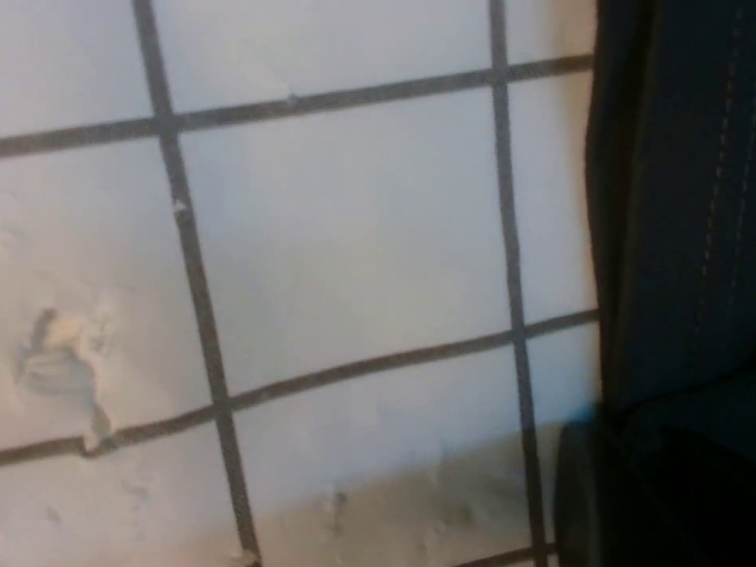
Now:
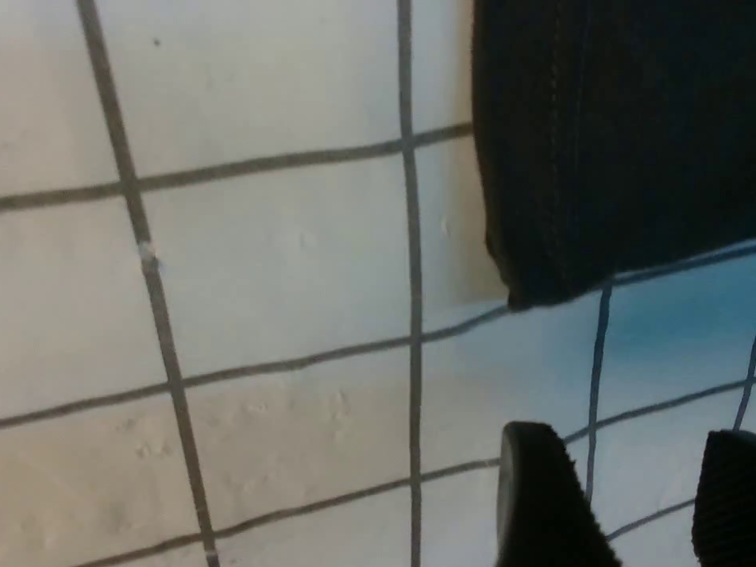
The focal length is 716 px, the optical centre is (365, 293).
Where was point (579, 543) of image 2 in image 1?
on the gripper
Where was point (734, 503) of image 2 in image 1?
on the gripper
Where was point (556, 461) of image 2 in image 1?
on the gripper
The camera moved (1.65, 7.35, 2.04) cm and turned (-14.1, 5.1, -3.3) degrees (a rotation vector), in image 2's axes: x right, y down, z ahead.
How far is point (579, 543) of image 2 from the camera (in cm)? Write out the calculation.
Same point in image 1: it moves with the camera, so can't triangulate
Depth ~ 8.5 cm
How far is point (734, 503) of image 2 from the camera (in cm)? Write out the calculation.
Same point in image 1: it moves with the camera, so can't triangulate
Depth ~ 10.2 cm
